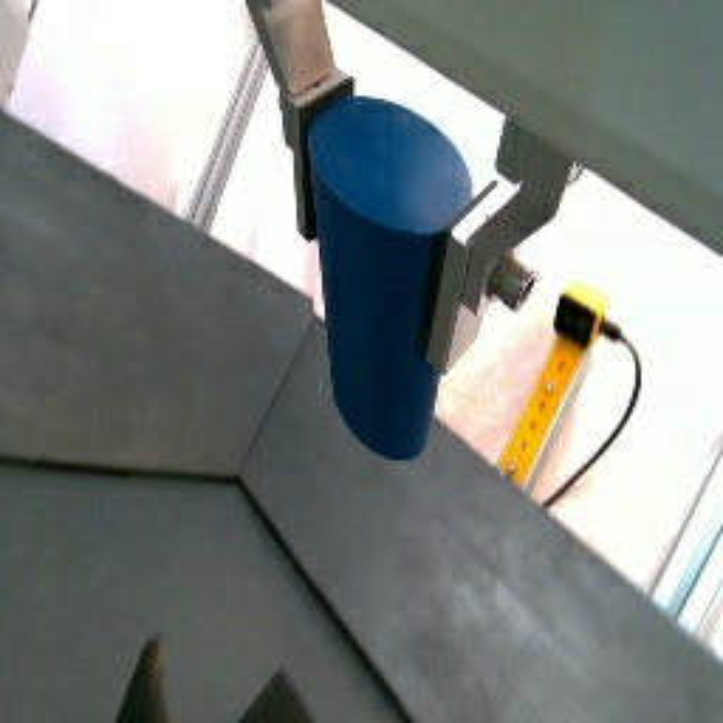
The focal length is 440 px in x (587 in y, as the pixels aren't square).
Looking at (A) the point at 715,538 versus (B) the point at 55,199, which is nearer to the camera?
(B) the point at 55,199

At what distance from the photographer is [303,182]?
136 millimetres

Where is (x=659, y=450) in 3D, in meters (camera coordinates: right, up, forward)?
(0.330, -0.069, 0.471)

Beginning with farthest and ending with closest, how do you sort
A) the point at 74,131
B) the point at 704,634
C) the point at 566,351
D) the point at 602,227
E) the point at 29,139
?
1. the point at 74,131
2. the point at 602,227
3. the point at 566,351
4. the point at 704,634
5. the point at 29,139

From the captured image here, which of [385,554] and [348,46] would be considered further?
[348,46]

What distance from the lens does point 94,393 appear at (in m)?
0.366

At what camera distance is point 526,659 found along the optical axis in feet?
1.157

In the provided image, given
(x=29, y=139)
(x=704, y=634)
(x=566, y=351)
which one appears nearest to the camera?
(x=29, y=139)

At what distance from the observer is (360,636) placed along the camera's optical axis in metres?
0.371

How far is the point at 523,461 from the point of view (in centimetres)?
50.4

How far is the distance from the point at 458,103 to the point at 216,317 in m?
0.501

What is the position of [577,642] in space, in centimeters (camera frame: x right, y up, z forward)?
(18.3, -17.0, 35.8)

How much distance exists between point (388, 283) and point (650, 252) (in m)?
0.514

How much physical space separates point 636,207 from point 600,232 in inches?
1.78

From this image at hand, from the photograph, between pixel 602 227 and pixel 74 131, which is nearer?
pixel 602 227

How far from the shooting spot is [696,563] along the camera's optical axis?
1.346 feet

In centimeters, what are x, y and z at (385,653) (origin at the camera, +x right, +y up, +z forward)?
(2.7, -17.8, 36.1)

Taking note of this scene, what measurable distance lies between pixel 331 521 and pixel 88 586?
0.218m

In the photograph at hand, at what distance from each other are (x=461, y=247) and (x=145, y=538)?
32.3 centimetres

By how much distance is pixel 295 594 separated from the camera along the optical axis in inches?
15.38

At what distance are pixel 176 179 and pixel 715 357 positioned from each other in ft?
3.195

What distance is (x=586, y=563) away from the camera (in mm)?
397

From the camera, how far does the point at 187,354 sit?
0.448 metres
